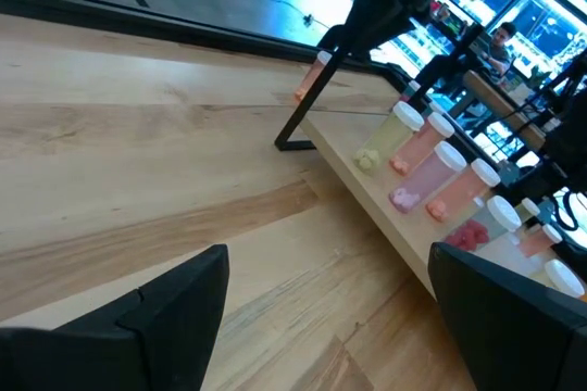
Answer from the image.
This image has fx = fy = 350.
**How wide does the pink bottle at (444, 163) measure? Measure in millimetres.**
21

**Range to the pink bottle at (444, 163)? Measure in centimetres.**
26.4

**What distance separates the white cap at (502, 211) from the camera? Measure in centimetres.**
24.6

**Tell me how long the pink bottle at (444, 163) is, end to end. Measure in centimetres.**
6.5

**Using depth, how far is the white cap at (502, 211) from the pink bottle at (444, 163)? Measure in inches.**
2.1

